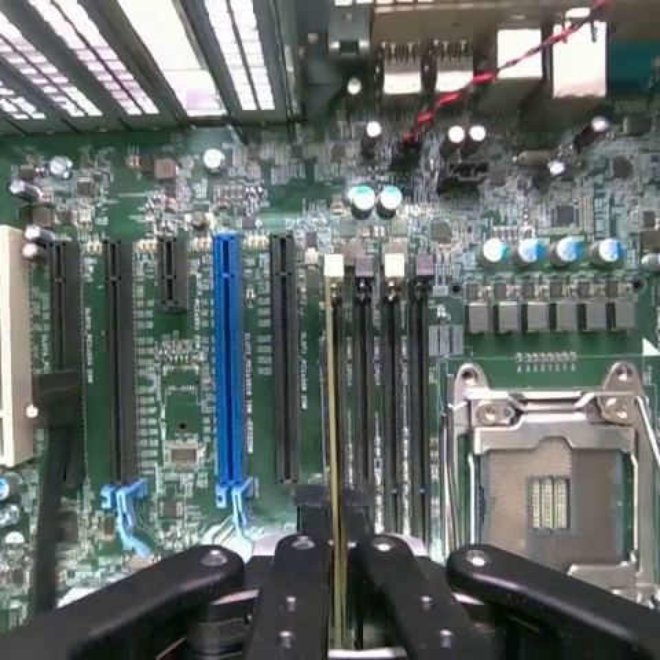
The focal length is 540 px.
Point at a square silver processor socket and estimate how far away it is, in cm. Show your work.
Pixel: (550, 481)
Edges: (443, 485), (655, 483)
Size in pixels = √((655 - 443)² + (485 - 483)²) = 212 px
Actual size ≈ 7.7 cm
Distance from the camera = focal length · actual size / size in pixels = 540 · 7.7 / 212 = 19.6 cm
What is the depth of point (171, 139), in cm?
20.4
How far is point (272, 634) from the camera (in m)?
0.075
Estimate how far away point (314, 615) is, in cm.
8.0
